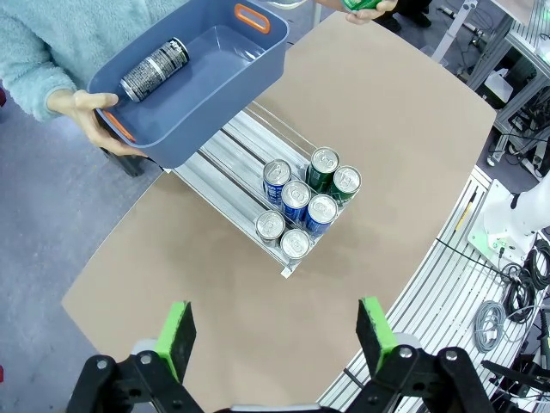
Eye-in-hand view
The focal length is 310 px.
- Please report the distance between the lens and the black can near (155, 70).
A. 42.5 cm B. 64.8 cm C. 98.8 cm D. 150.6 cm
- A. 42.5 cm
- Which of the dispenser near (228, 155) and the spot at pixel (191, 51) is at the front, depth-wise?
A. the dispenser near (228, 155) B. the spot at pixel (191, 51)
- B. the spot at pixel (191, 51)
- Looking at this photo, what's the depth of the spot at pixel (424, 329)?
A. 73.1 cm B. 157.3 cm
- A. 73.1 cm
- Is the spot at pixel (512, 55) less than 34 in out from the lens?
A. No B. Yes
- A. No
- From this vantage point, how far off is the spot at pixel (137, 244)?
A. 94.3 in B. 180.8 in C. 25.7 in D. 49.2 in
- C. 25.7 in
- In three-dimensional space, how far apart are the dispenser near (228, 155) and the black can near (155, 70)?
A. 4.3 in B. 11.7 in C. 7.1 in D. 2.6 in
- B. 11.7 in
